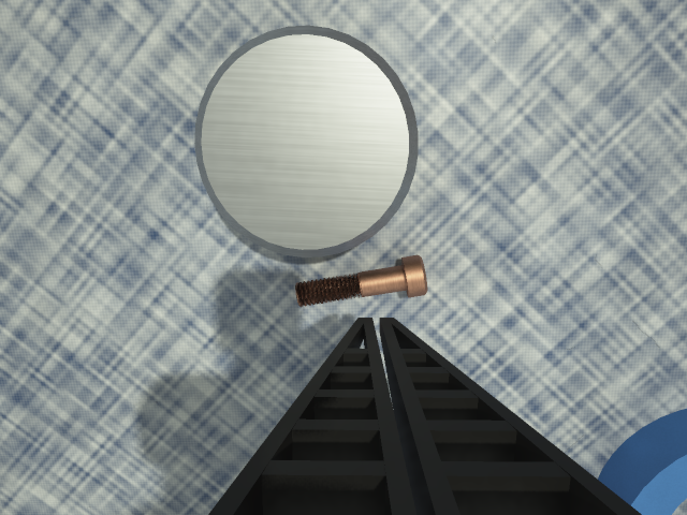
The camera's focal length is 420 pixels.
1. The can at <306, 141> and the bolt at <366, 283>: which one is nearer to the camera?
The can.
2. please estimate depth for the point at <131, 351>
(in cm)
21.5 centimeters.
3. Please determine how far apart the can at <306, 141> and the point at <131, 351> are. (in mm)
144 millimeters.
